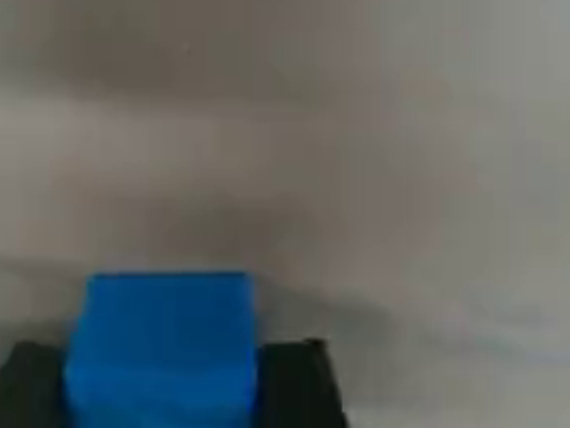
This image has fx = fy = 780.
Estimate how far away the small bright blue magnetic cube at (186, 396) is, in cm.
12.7
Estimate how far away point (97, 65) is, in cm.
15.1
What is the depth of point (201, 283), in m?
0.162
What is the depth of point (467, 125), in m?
0.157
